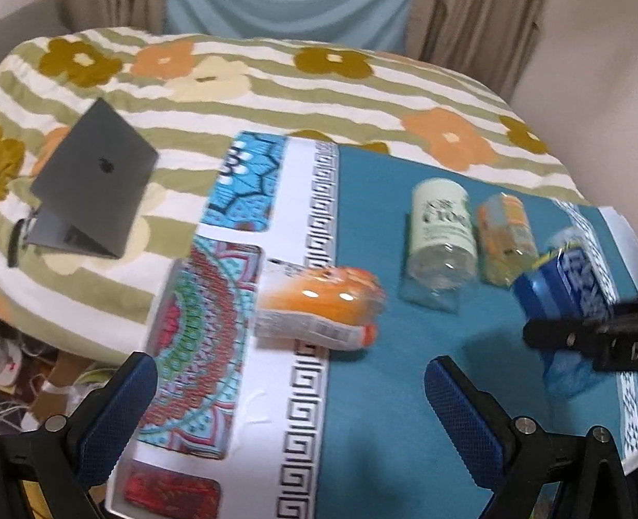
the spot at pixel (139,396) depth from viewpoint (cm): 8.6
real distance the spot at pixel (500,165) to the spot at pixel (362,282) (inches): 30.5
